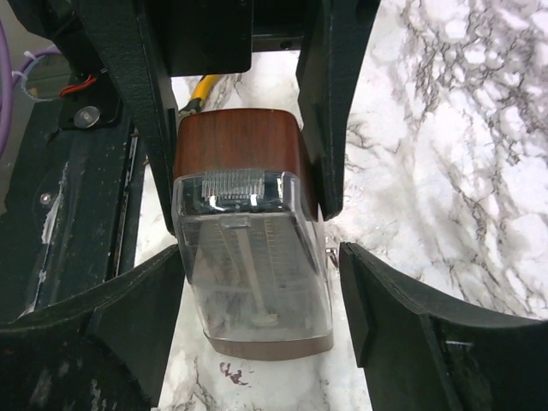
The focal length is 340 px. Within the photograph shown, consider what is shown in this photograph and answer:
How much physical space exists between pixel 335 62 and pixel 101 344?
0.357 feet

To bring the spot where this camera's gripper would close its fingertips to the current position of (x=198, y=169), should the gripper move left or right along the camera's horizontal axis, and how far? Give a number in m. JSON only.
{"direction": "left", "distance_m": 0.019}

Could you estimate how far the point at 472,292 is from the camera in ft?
0.86

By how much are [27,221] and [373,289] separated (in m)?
0.36

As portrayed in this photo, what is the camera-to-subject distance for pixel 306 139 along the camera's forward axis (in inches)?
5.99

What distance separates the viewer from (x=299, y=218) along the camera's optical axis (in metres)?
0.11

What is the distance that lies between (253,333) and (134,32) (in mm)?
123

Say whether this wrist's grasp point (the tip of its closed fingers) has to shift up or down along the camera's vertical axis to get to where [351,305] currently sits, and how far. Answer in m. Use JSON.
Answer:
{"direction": "down", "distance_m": 0.020}

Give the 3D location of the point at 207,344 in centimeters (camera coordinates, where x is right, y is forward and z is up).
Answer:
(-5.5, 26.7, -10.9)

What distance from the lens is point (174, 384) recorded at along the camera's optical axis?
0.26 m

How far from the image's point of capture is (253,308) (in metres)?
0.14

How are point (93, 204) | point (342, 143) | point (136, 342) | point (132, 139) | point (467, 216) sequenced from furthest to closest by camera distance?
point (132, 139) > point (93, 204) > point (467, 216) > point (342, 143) > point (136, 342)

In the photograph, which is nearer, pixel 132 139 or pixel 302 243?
pixel 302 243

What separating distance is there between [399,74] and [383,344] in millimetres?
338

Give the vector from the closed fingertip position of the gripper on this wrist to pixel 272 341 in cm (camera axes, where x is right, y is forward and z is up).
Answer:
(0.4, 0.3, -4.1)

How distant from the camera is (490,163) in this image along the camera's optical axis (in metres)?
0.30

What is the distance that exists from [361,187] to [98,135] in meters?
0.29

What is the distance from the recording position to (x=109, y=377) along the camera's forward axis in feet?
0.27

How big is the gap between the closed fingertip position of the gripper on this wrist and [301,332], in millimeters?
39

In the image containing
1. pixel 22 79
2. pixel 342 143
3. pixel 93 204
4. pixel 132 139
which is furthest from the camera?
pixel 22 79

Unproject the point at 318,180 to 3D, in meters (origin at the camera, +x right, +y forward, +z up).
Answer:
(0.017, 0.137, 0.011)

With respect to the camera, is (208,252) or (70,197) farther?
(70,197)

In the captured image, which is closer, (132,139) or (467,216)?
(467,216)

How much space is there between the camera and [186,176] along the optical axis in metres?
0.11

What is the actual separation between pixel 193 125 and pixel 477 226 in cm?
26.5

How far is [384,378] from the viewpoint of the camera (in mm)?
92

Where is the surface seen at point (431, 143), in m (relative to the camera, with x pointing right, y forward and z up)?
(0.149, 0.320, 0.062)
